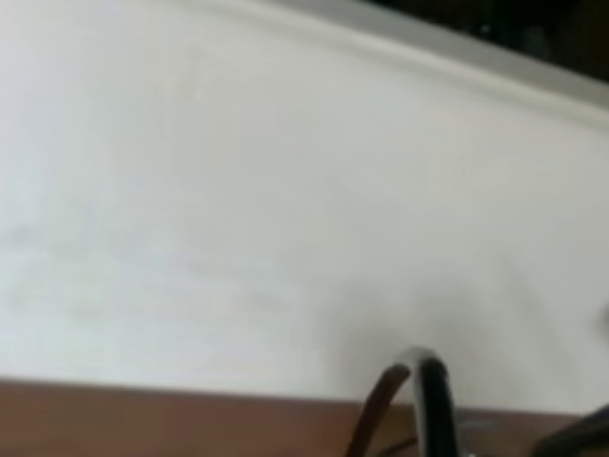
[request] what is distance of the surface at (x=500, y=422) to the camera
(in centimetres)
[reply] 84.5 centimetres.
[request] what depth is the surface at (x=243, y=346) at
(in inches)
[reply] 28.3 inches.
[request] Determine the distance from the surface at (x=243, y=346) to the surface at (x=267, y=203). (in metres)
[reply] 0.155 metres.
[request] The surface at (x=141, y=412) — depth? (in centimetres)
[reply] 70.1 centimetres.
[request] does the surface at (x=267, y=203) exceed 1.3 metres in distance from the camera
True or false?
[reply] False.
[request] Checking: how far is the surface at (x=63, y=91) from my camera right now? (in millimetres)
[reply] 548 millimetres.
